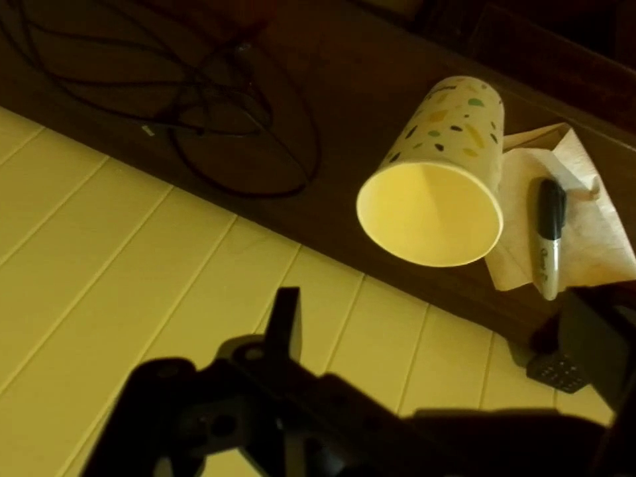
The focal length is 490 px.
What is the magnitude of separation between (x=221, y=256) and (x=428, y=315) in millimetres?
239

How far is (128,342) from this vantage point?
46.6 cm

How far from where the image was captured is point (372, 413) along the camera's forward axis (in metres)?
0.087

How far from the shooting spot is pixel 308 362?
489mm

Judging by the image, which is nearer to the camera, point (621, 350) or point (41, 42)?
point (621, 350)

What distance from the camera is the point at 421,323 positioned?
53.7 cm

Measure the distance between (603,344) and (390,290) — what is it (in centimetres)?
42.2

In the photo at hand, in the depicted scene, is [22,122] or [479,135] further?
[22,122]

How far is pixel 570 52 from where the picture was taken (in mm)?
404

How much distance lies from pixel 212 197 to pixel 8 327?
22.7 cm

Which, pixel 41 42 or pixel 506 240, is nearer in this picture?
pixel 506 240

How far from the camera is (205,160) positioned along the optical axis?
1.669 ft

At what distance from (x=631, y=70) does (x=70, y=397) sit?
1.812 ft

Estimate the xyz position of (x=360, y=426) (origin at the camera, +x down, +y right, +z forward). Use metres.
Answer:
(0.032, 0.007, 0.083)

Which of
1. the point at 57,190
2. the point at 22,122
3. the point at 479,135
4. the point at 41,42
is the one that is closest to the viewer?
the point at 479,135

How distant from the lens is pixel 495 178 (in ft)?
0.901

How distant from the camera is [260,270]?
53.3 centimetres

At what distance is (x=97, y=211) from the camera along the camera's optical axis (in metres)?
0.532

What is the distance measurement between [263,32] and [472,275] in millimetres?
299

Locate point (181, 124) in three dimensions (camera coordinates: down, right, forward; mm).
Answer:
(-107, -128, 466)

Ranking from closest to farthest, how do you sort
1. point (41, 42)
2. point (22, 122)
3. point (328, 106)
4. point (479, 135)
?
point (479, 135) < point (328, 106) < point (41, 42) < point (22, 122)

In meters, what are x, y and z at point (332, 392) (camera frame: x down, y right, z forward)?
(0.029, 0.003, 0.092)

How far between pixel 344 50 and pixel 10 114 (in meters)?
0.433
